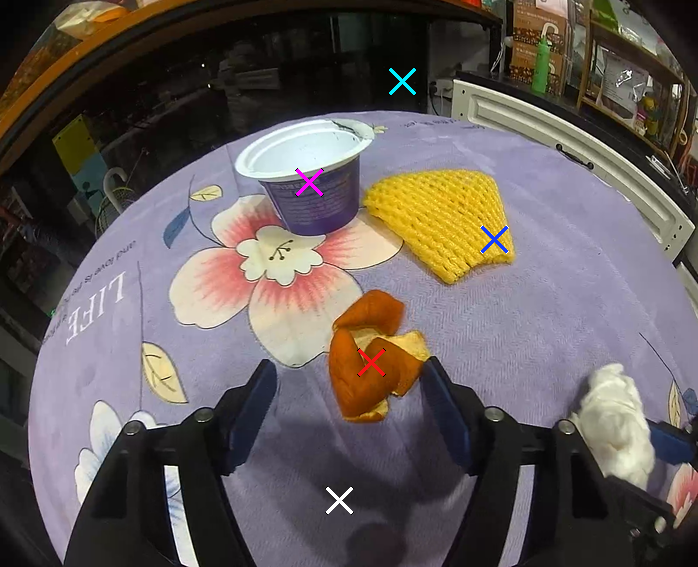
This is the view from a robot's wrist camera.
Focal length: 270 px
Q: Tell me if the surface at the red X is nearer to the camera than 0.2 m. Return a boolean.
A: True
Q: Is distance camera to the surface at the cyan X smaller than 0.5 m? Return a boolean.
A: False
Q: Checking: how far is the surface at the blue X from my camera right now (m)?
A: Approx. 0.151 m
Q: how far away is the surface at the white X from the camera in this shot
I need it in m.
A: Approx. 0.091 m
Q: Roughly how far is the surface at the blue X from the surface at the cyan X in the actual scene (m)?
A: Approx. 1.283 m
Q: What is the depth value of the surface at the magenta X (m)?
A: Approx. 0.145 m
